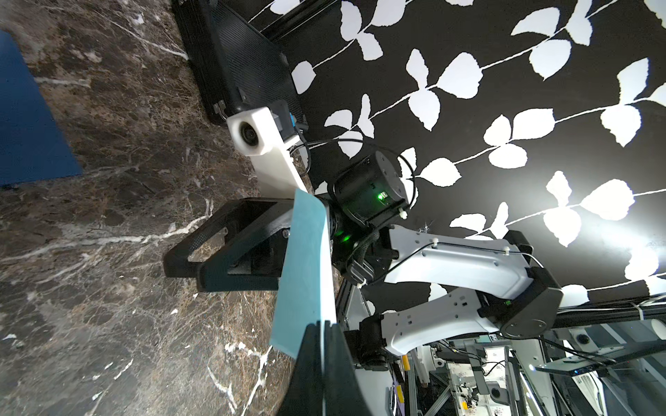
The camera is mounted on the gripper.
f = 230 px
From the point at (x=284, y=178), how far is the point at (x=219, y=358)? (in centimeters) Close to 24.4 cm.
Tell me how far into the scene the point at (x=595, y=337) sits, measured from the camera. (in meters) About 0.617 m.
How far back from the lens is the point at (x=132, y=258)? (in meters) Estimated at 0.237 m.
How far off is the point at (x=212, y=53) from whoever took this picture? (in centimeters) Looks like 36.7 cm.
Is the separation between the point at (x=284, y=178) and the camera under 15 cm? Nope
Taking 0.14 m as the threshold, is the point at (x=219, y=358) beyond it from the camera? Yep
